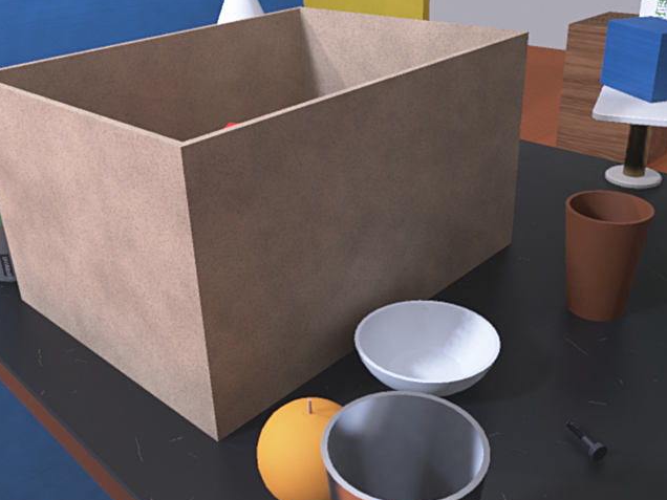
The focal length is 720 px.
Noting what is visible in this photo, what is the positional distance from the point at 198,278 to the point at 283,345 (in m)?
0.110

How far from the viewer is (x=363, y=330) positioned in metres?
0.580

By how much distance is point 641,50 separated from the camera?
2.565 feet

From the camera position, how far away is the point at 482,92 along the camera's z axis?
0.643 meters

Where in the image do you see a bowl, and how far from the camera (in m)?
[427,346], 0.602 m

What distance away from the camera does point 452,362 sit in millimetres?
584

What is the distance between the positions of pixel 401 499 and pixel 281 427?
0.083 meters

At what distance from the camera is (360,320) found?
0.604 m

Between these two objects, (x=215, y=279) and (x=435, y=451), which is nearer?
(x=435, y=451)

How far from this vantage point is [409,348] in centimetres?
60.1

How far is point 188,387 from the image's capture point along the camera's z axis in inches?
20.36

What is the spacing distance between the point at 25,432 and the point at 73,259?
0.717m

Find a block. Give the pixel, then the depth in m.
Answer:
[653,58], 0.766 m

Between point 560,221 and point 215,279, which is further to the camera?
point 560,221

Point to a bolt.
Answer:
(594, 448)

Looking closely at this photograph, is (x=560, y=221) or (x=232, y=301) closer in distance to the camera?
(x=232, y=301)

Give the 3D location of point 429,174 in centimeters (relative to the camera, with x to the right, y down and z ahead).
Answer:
(8.2, -6.4, 61.7)

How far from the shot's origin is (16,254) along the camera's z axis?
2.181 ft

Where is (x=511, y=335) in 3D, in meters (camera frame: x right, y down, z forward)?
(0.151, 0.073, 0.621)

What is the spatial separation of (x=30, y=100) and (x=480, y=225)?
1.382ft
